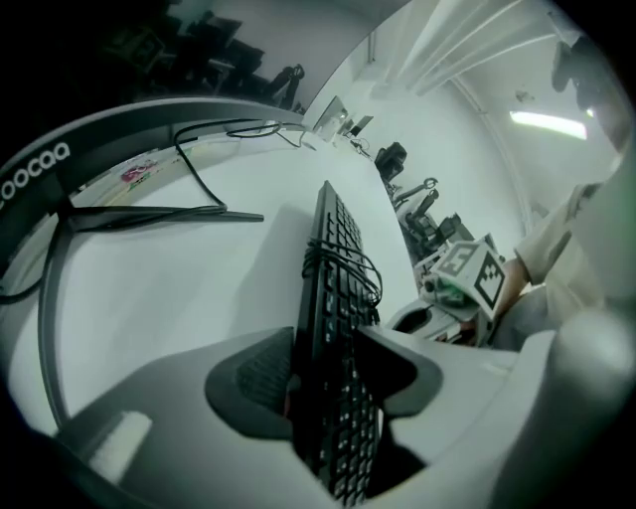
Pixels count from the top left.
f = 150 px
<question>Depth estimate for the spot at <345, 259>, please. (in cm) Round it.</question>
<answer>14</answer>
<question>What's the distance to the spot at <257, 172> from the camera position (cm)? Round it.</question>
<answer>24</answer>
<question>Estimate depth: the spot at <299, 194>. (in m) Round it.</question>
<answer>0.27</answer>
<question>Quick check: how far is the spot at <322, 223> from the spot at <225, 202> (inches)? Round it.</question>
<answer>5</answer>
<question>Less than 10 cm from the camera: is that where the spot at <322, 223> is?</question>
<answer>No.</answer>
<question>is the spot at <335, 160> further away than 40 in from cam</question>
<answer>No.</answer>
